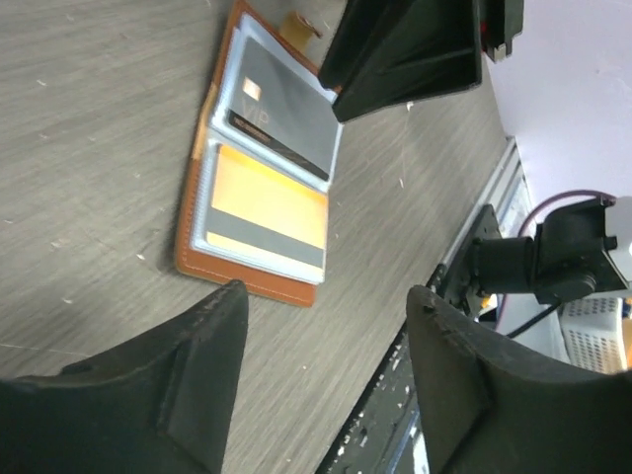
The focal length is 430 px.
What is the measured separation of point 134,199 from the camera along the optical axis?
7.59 inches

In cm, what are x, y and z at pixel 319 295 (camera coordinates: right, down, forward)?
(0.3, 3.9, 28.3)

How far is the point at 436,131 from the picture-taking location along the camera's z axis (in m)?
0.453

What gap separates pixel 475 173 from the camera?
532 millimetres

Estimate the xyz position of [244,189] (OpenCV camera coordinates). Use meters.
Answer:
(-0.038, -0.025, 0.227)

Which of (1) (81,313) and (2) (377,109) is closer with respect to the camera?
(1) (81,313)

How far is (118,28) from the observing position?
0.638 ft

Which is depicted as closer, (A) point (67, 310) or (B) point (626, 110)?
(A) point (67, 310)

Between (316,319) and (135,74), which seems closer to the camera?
(135,74)

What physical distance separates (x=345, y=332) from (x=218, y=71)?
0.185 m

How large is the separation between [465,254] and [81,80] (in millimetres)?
389

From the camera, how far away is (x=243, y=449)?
0.225 m

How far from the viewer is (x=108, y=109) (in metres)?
0.188

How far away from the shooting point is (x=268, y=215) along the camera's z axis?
0.238 m

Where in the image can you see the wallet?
[249, 280]

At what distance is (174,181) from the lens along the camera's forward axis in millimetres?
209

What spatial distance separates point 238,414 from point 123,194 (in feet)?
0.410

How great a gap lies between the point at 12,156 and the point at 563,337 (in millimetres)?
913
